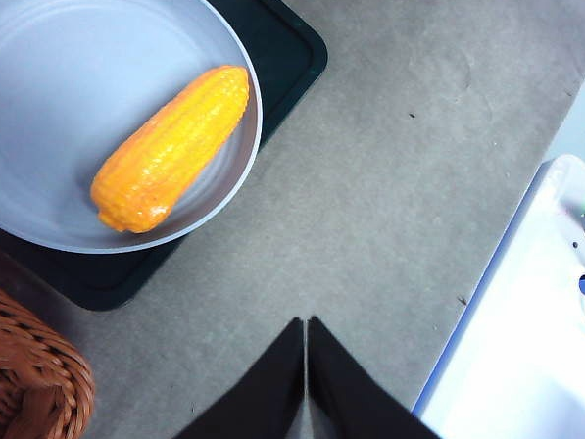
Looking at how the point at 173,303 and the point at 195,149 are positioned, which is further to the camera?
the point at 173,303

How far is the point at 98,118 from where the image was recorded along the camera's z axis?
12.31 inches

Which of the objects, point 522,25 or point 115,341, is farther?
point 522,25

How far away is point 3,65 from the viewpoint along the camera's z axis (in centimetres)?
30.2

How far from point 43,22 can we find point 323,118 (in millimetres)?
211

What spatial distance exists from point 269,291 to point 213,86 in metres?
0.147

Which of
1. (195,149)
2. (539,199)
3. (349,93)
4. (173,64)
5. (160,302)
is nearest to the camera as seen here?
(195,149)

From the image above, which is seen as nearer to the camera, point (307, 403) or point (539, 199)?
point (307, 403)

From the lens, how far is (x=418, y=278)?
1.183 ft

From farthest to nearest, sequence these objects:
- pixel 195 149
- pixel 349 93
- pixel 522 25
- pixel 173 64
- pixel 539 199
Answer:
pixel 522 25 > pixel 539 199 > pixel 349 93 > pixel 173 64 > pixel 195 149

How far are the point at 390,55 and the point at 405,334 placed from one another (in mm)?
242

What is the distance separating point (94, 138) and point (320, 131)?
0.168 metres

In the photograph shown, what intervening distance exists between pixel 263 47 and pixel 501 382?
0.333 metres

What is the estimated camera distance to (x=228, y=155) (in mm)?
317

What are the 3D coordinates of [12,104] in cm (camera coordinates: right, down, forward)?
(-18.3, -7.5, 29.9)

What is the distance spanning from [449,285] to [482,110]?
17.1 cm

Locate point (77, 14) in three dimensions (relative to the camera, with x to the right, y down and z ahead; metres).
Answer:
(-0.152, -0.146, 0.323)

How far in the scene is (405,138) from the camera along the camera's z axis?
0.384m

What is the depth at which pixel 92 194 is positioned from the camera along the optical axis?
272mm

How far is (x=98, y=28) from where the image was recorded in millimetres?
325

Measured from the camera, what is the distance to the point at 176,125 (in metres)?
0.277

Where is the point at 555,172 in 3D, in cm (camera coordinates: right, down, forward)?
(25.0, -4.4, 41.9)

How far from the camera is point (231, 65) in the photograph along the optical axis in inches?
12.47
